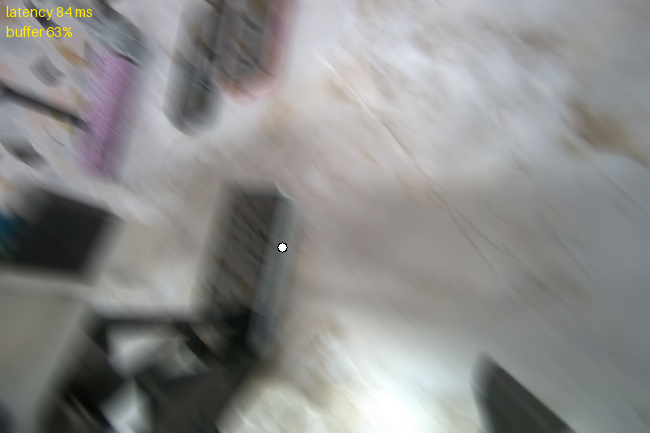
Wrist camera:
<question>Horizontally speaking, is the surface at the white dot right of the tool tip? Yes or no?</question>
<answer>No.</answer>
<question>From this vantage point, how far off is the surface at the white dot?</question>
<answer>20.6 cm.</answer>
